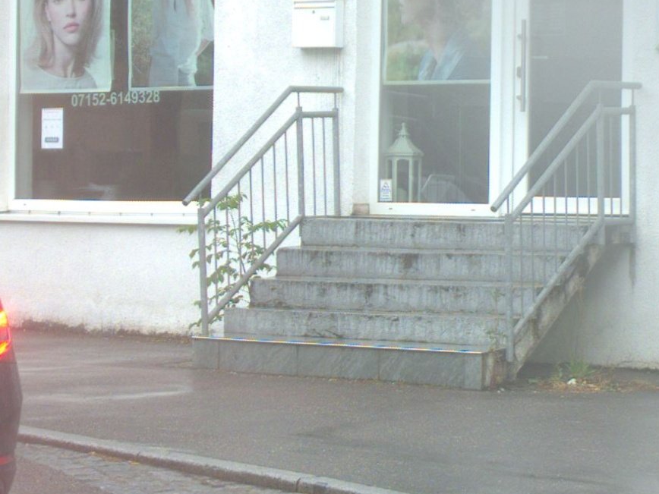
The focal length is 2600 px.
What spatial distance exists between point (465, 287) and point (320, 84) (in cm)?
237

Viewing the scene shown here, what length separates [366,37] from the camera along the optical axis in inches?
695

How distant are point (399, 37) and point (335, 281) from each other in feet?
6.53

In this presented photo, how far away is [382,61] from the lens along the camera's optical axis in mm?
17673

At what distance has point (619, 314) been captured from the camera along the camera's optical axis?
1650 cm

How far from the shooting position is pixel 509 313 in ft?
51.1

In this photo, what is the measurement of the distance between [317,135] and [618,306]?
8.52 feet

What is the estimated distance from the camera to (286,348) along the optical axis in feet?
52.3

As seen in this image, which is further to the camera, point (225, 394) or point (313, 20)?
point (313, 20)

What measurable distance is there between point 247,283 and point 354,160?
4.04 ft

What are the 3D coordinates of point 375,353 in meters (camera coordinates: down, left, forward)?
(0.63, -0.27, 15.51)

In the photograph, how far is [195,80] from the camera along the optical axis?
18.8m

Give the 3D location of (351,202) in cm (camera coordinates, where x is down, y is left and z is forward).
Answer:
(-30, -15, 1773)

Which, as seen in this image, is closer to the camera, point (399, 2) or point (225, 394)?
point (225, 394)

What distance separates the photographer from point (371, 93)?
1765 centimetres

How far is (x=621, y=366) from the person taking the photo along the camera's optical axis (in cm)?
1647

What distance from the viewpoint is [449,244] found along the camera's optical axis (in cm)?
1656

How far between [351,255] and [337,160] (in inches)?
49.8

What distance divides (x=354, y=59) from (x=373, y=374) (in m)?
2.95

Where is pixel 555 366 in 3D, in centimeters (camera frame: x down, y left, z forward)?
(76, -145, 1674)
